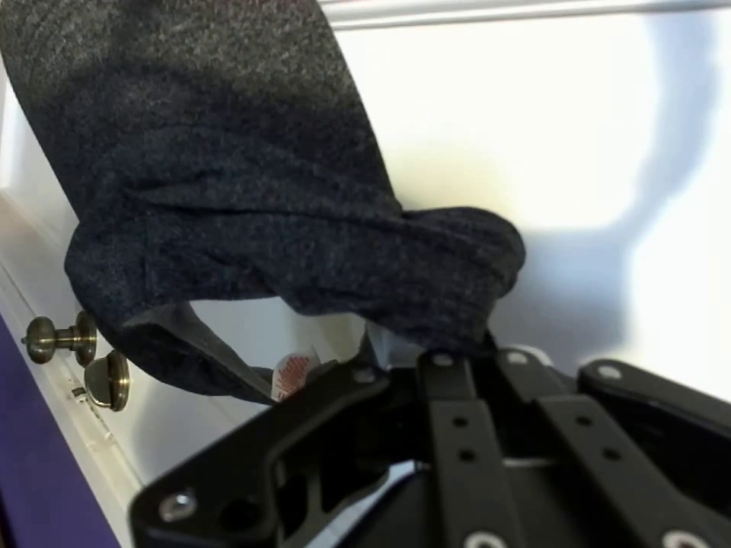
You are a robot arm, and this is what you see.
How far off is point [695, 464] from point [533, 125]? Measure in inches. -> 7.1 in.
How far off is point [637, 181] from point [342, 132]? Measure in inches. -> 5.4 in.
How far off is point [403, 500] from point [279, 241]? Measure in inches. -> 2.7 in.
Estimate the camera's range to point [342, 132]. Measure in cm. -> 14.7 cm.
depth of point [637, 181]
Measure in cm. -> 22.4 cm.
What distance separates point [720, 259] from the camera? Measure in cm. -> 20.4 cm.
